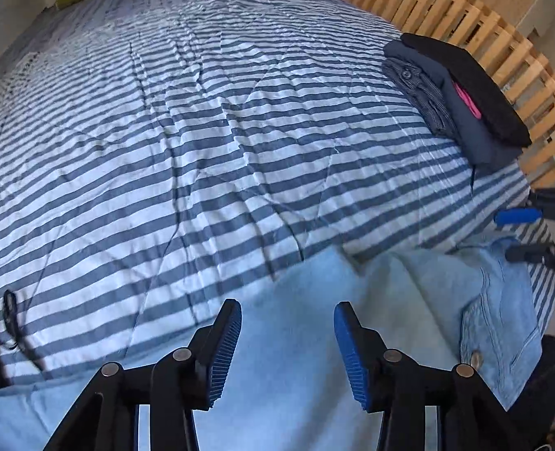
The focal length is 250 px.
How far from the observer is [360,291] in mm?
172

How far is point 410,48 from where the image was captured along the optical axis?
0.33m

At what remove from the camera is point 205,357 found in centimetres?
7.2

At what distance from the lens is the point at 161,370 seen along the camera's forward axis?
6.3cm

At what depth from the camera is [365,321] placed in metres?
0.16

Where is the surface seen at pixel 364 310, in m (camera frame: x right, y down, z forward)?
(0.062, 0.060, 0.166)

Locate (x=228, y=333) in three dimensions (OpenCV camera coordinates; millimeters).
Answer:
(-20, 42, 92)

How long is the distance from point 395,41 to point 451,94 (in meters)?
0.18

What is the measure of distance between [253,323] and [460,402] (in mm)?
130

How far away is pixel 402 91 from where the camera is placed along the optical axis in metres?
0.35

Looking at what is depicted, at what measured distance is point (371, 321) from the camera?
16.3 cm

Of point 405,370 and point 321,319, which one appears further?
point 321,319

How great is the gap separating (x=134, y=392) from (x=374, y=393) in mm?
75

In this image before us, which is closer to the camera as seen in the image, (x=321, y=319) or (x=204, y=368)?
(x=204, y=368)

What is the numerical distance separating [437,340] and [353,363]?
0.443ft

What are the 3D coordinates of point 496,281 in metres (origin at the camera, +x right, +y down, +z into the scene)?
(0.226, 0.054, 0.183)

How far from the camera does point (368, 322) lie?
0.531 feet

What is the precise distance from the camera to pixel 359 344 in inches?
3.11
